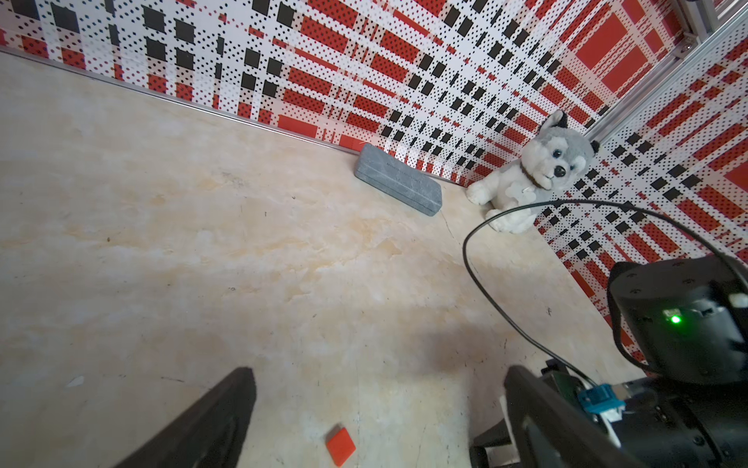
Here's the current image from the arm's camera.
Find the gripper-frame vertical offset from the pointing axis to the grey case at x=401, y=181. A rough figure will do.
0.04 m down

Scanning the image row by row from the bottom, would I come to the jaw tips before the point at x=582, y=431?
no

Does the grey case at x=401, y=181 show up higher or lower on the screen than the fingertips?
higher

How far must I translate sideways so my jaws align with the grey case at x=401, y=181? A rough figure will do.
0.04 m to the right

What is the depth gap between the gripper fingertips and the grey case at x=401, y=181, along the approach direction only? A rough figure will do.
0.37 m

